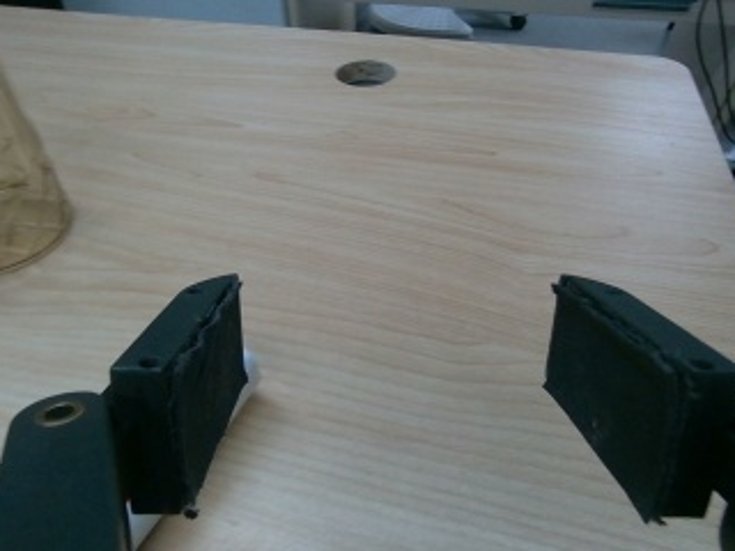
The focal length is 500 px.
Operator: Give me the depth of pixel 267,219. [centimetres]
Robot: Approximately 27.7 cm
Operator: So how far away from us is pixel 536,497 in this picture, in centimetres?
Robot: Approximately 17.1 cm
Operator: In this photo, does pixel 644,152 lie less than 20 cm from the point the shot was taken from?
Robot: No
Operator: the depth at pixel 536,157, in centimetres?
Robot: Approximately 31.6 cm
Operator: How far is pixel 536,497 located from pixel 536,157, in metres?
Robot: Approximately 0.214 m
